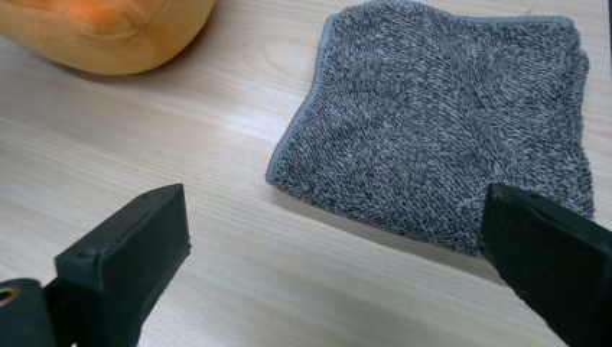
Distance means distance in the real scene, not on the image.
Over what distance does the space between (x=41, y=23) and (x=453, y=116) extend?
0.20 m

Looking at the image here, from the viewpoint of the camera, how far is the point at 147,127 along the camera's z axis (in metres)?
0.19

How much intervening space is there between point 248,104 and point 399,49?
94mm

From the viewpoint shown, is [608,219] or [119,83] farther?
[119,83]

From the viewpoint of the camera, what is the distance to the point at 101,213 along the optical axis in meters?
0.17

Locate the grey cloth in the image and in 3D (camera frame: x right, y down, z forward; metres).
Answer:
(448, 123), at (0.069, -0.024, 0.151)

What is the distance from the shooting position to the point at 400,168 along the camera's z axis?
149mm

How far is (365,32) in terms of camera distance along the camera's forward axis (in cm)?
19.1

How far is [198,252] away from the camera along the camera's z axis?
0.15 m

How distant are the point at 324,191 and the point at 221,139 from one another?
7.2cm

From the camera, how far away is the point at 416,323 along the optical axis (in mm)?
134

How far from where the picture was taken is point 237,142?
0.593 ft

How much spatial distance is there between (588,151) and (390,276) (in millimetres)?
129

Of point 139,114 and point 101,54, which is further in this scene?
point 139,114

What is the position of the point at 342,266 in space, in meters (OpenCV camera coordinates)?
(0.017, 0.044, 0.147)

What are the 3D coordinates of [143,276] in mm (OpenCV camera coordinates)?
(-35, 22, 67)

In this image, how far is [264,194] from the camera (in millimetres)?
165

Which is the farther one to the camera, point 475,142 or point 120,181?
point 120,181
